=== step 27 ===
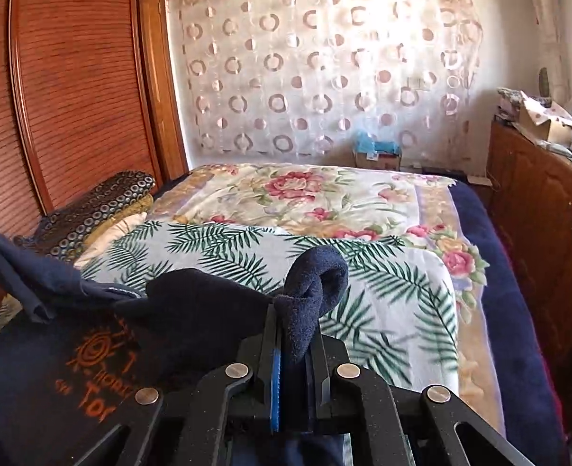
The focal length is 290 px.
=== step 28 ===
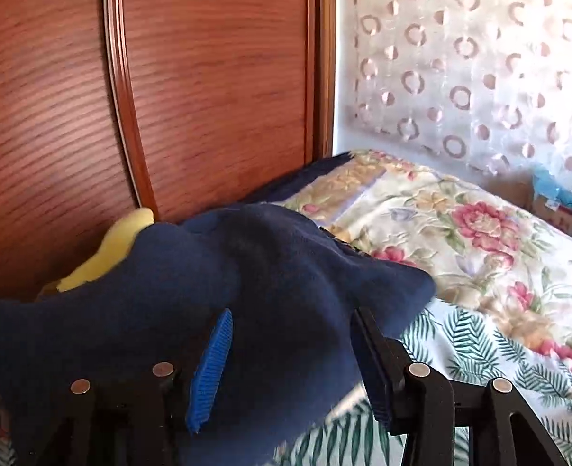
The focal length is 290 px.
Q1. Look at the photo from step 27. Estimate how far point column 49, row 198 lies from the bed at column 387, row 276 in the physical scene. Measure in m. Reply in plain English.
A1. Around 1.11 metres.

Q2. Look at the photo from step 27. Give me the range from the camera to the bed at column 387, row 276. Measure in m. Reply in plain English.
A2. Around 0.32 metres.

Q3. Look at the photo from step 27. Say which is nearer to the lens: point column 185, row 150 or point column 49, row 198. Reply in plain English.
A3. Closer: point column 49, row 198

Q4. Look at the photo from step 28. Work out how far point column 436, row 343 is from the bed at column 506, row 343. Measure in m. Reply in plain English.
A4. My estimate is 0.17 metres.

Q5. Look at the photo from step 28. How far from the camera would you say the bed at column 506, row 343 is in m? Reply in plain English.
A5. 0.42 metres from the camera.

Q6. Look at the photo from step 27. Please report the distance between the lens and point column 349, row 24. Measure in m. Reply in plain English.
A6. Depth: 1.59 metres.

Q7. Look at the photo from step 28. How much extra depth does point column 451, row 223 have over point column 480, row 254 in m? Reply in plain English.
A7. Point column 451, row 223 is farther by 0.11 metres.

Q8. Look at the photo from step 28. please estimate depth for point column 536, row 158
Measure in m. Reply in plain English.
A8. 1.16 metres, roughly.

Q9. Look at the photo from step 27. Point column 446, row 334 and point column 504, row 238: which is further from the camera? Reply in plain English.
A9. Point column 504, row 238.

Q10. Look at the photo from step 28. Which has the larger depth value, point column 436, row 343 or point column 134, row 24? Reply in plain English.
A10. Point column 134, row 24, I'd say.

